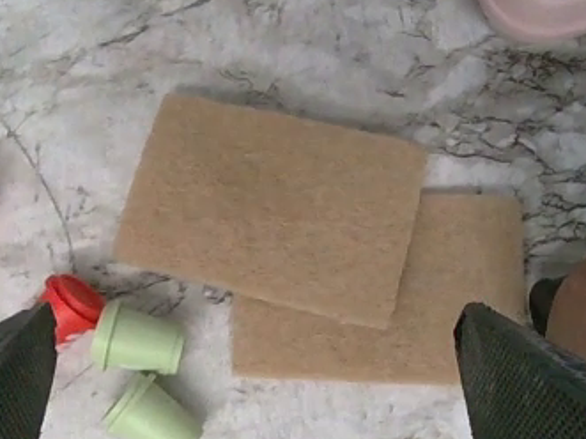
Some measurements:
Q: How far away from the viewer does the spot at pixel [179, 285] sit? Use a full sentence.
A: The spot at pixel [179, 285] lies at roughly 37.2 cm from the camera.
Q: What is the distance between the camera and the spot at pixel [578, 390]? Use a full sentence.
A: Along the camera's viewing axis, the spot at pixel [578, 390] is 9.9 cm out.
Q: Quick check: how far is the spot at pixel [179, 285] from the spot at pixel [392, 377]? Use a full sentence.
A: The straight-line distance between the spot at pixel [179, 285] and the spot at pixel [392, 377] is 12.1 cm.
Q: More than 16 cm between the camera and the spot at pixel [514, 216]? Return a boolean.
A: True
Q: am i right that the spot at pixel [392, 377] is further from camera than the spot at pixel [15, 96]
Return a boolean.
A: False
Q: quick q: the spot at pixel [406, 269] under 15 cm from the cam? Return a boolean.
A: False
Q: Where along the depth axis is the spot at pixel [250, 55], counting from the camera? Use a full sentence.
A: The z-distance from the camera to the spot at pixel [250, 55] is 40.7 cm.
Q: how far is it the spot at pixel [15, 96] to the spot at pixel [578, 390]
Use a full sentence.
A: The straight-line distance between the spot at pixel [15, 96] and the spot at pixel [578, 390] is 37.8 cm.
